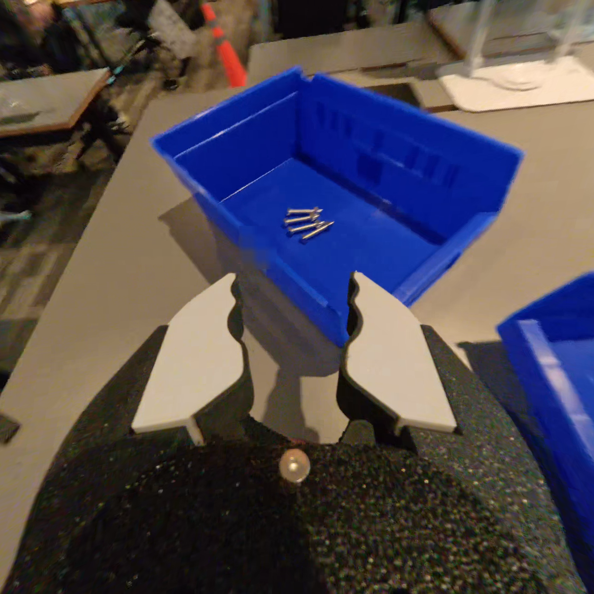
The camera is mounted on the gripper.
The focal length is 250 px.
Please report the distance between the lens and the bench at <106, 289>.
About 0.30 m

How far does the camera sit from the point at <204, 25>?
About 4.17 m

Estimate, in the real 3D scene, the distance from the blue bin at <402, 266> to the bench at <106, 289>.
About 0.35 m

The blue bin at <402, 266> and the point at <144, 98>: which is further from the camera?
The point at <144, 98>

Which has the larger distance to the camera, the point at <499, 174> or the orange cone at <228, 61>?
The orange cone at <228, 61>

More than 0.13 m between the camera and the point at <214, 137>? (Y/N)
Y

